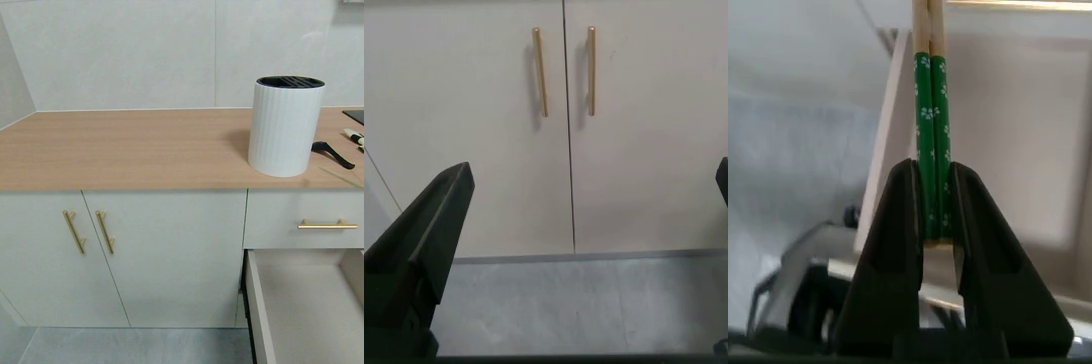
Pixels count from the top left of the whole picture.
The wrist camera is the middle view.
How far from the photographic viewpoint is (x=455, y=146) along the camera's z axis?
2.199 ft

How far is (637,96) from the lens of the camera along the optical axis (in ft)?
1.887

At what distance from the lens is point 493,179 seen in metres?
0.731

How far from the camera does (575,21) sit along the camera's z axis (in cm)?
49.3

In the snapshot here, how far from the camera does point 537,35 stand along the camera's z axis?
1.632 ft

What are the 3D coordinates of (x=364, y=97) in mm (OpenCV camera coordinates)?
(-320, -150, 604)

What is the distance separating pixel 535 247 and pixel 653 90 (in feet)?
1.740

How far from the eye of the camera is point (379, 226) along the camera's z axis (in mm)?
803

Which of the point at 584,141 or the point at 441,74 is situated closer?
the point at 441,74

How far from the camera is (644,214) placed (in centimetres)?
80.0

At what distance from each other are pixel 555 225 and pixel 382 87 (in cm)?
48.0

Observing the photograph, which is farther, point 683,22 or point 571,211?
point 571,211

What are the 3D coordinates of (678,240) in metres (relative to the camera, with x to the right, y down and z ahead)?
(0.362, 0.159, 0.871)

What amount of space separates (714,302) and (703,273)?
0.093 m

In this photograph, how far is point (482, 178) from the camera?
0.728 meters

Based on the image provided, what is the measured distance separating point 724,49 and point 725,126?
0.159 meters

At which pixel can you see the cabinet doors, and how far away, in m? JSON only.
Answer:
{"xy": [655, 120], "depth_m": 0.609}
